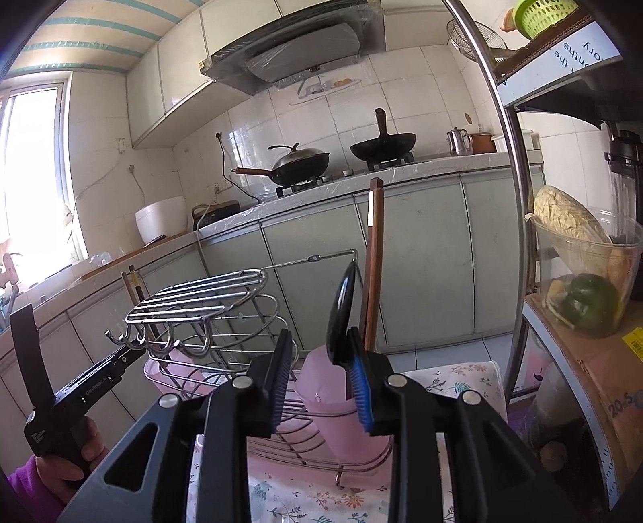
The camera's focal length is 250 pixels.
the black spoon at (341, 310) depth from viewpoint: 110 millimetres
pixel (402, 243) z-depth: 842 millimetres
pixel (136, 174) rearward offset from pixel (330, 260): 275 millimetres
pixel (189, 298) to the black spoon at (341, 310) dist: 129 millimetres
pixel (213, 252) observed depth: 1072 millimetres
pixel (189, 298) camera distance: 175 millimetres
depth reading for pixel (501, 283): 785 millimetres
pixel (433, 187) distance from lens: 739 millimetres
